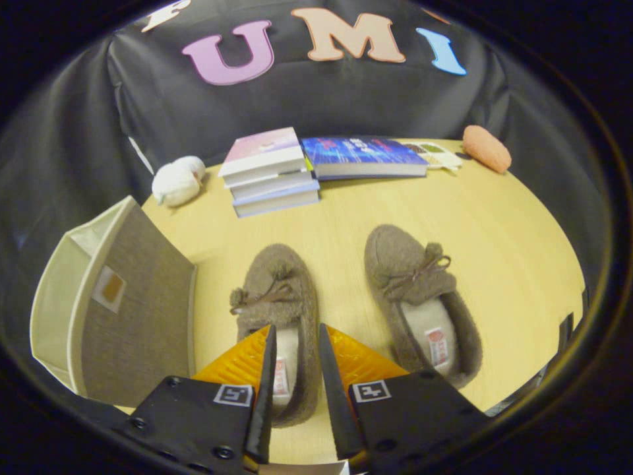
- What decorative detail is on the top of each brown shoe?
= A bow with fluffy pom-poms
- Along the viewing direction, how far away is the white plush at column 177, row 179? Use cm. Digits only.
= 44.1
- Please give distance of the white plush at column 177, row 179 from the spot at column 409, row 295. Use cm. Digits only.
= 55.4
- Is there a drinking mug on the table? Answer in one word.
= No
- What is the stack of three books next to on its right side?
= The stack is next to a blue book lying on the table.
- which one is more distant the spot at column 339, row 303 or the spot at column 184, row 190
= spot at column 184, row 190
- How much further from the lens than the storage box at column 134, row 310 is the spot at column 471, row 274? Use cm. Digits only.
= 11.3
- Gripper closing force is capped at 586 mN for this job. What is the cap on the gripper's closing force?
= 586 mN
